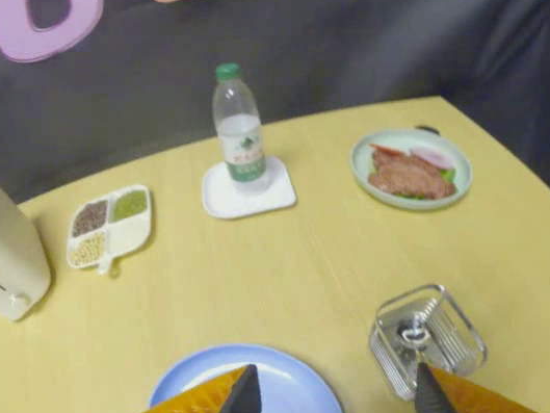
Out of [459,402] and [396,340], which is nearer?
[459,402]

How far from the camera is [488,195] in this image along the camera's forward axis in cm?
49.2

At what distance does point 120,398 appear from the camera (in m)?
0.318

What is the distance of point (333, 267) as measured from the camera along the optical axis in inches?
16.94

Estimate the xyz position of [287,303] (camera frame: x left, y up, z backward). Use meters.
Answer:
(-0.012, -0.134, -0.399)

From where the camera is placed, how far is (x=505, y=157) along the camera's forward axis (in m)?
0.563

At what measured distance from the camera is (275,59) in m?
0.635

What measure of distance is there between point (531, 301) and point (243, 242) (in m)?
0.406

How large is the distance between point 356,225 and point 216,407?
1.355 ft

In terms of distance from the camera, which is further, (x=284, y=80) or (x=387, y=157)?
(x=284, y=80)

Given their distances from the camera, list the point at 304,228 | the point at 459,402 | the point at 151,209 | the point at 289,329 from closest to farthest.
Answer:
the point at 459,402
the point at 289,329
the point at 304,228
the point at 151,209

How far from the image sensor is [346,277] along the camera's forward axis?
0.416m

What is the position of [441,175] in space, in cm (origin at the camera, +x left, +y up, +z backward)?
(-26.5, 6.3, -50.3)

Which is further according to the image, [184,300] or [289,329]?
[184,300]

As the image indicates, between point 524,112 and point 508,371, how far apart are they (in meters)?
0.890

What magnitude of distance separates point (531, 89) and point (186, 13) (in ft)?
2.971

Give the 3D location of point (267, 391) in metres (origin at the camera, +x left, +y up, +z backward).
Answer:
(0.017, -0.215, -0.304)

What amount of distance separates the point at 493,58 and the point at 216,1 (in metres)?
0.691

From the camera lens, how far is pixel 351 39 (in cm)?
62.6

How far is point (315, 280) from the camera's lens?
0.419 meters

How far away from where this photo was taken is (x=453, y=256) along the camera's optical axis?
0.411m

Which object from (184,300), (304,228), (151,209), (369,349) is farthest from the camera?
(151,209)

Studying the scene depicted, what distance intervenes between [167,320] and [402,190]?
393mm
